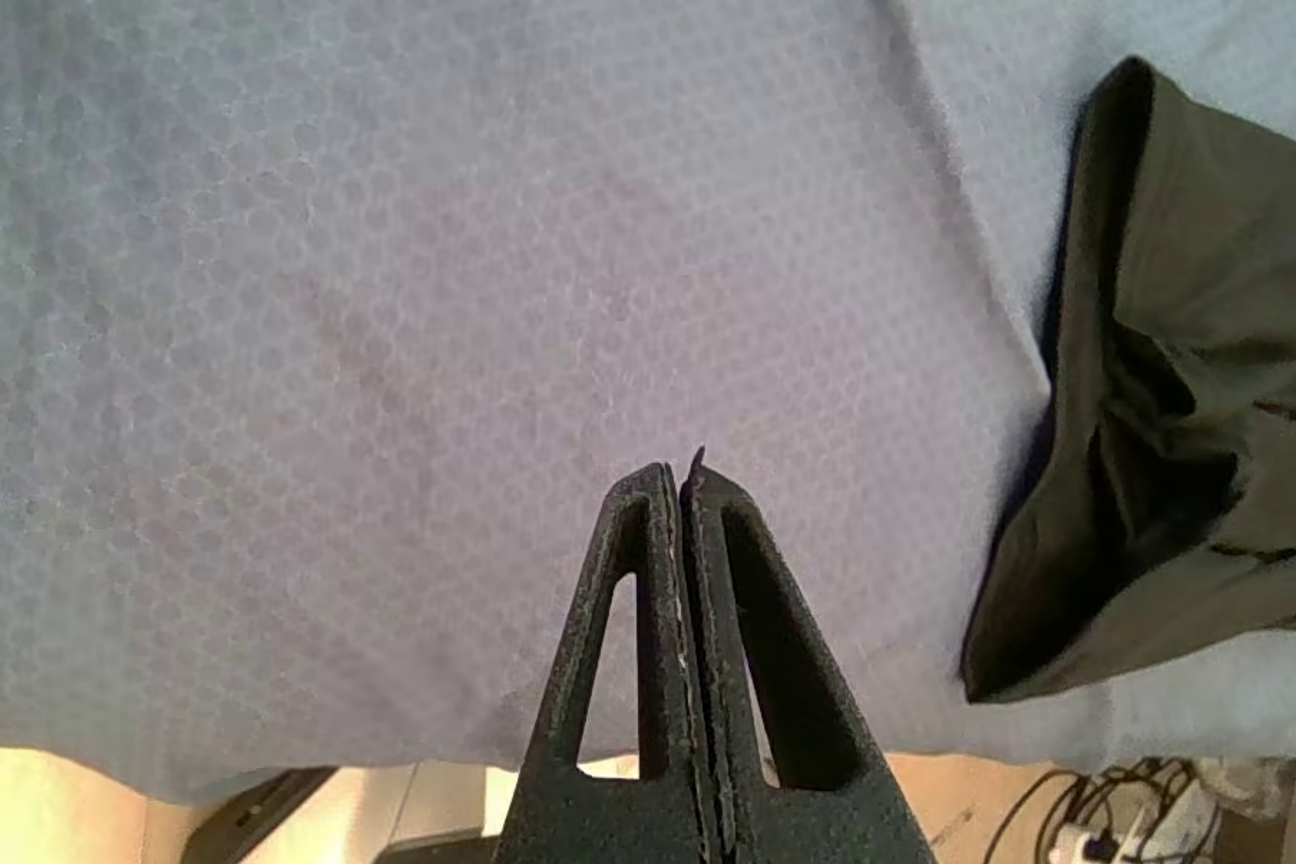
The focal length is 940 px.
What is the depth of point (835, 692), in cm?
9.2
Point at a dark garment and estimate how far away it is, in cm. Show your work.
Pixel: (1270, 477)
Opposite edges: (1236, 118), (1236, 634)
Span in the image = 634 - 118 = 516 px
True span ≈ 19.8 cm
Distance = focal length * true span / span in the image = 940 * 19.8 / 516 = 36.1 cm
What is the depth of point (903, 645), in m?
0.34
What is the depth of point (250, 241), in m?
0.22
